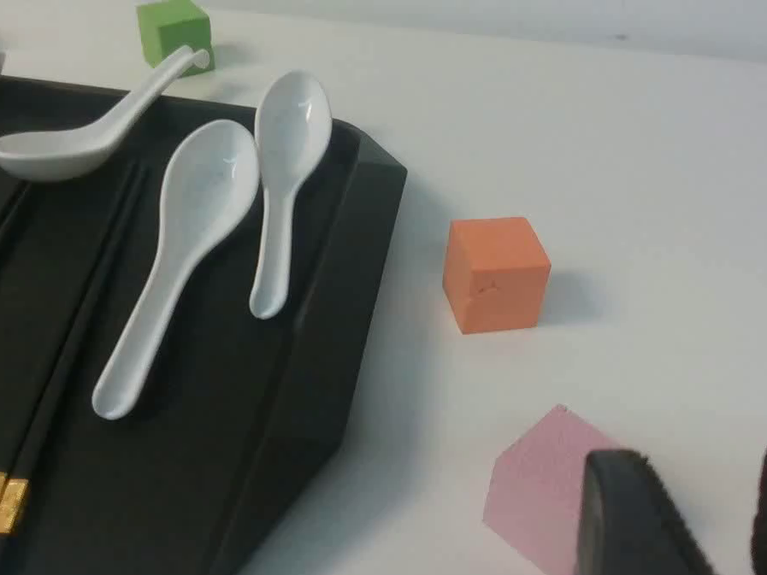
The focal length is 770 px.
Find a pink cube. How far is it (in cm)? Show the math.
Location: (536, 495)
Edges: (522, 555), (572, 411)
Size in the image = √((572 − 522)² + (555 − 411)²) = 152 px
Real size ≈ 5.1 cm
Distance from the camera = focal length × real size ÷ size in the image = 770 × 5.1 ÷ 152 = 25.8 cm
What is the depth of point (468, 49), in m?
0.572
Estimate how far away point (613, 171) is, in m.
0.444
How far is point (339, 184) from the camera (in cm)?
41.9
